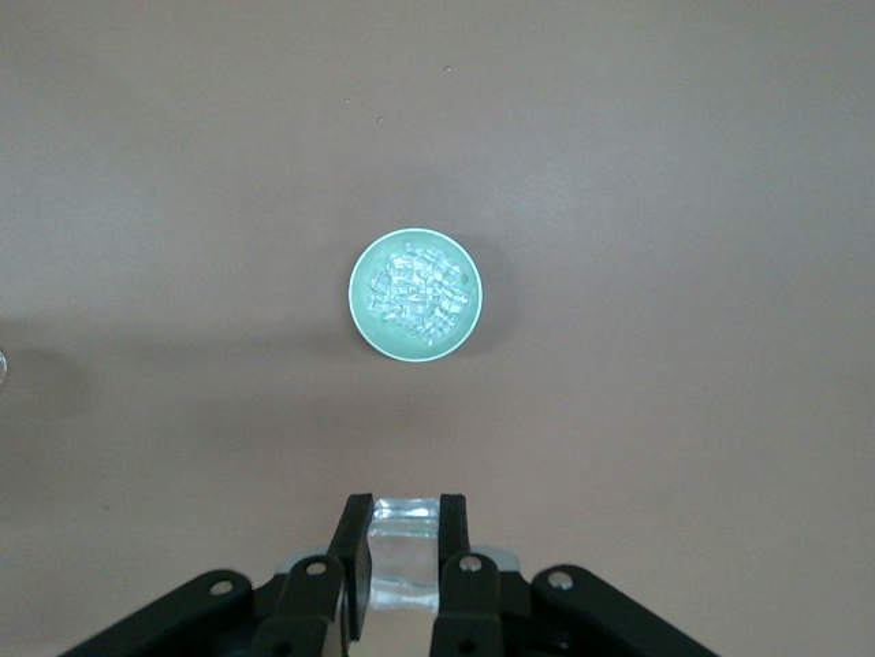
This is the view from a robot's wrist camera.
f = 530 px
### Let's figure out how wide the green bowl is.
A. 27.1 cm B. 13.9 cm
B. 13.9 cm

